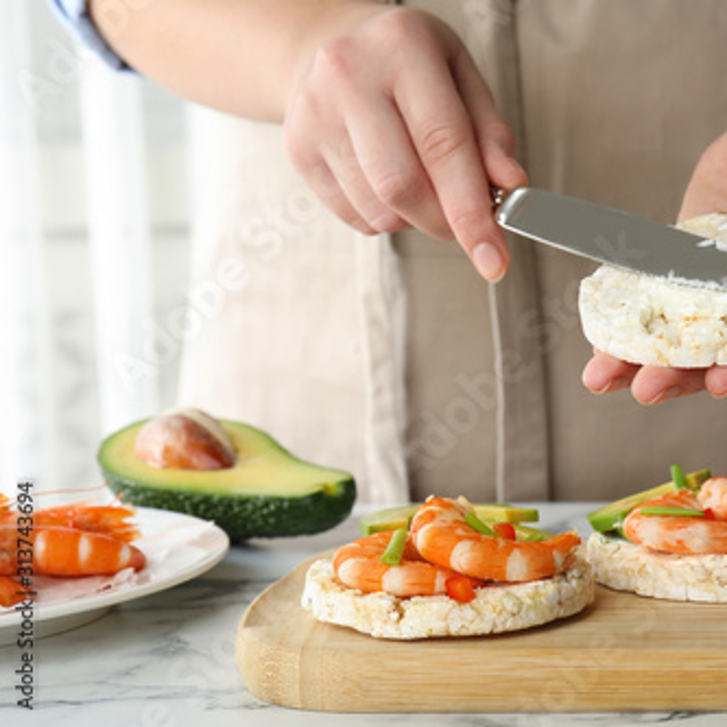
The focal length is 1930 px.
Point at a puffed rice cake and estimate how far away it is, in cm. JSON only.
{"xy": [448, 610], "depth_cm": 59.6}
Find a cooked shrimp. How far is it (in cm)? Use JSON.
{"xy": [483, 549], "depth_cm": 61.3}
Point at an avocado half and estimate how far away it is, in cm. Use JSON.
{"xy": [236, 487], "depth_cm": 74.5}
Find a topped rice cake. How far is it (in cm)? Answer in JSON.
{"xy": [725, 313], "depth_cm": 66.1}
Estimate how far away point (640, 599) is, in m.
0.64
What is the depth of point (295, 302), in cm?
87.6
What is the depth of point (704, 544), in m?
0.64
